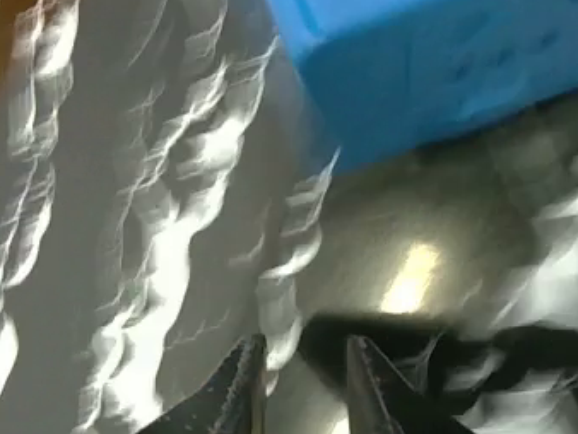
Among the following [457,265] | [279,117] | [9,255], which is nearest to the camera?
[457,265]

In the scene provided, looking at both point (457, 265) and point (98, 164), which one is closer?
point (457, 265)

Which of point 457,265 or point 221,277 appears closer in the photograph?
point 457,265

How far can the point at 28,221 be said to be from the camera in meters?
0.206

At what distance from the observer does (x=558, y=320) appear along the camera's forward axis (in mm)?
130

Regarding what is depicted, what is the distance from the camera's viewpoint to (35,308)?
0.205 m

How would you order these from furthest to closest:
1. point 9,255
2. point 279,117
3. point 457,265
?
point 9,255, point 279,117, point 457,265

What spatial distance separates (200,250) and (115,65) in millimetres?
58

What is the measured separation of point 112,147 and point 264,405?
0.271ft

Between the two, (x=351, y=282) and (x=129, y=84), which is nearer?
(x=351, y=282)

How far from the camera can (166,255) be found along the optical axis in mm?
179

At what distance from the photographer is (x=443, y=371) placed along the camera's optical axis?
0.464 ft

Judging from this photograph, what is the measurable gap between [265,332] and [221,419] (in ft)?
0.227

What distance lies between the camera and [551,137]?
0.131 metres

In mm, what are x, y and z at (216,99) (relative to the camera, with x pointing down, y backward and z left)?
(-29, -171, 18)

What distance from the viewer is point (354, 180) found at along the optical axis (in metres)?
0.152

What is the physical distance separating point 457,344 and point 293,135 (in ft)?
0.201

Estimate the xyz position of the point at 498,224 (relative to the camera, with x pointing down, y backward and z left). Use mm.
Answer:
(2, -136, -43)

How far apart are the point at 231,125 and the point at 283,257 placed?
3.5 centimetres

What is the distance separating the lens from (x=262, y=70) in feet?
0.540

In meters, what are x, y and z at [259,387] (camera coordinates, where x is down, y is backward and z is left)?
(0.036, -0.139, 0.006)

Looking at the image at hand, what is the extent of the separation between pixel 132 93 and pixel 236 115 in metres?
0.035

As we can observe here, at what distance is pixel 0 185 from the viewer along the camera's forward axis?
0.212 metres
